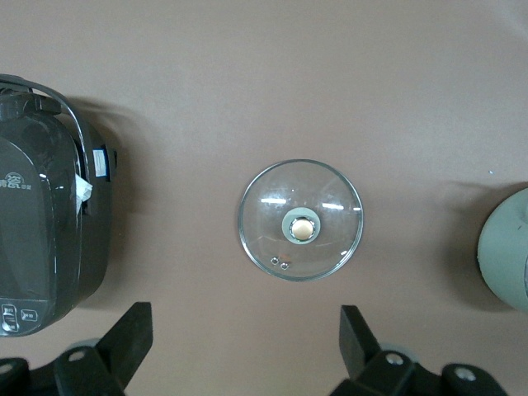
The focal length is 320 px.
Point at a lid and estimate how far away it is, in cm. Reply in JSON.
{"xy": [301, 209], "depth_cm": 58.8}
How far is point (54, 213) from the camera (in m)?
0.442
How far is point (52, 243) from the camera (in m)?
0.444
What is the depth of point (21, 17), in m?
0.581
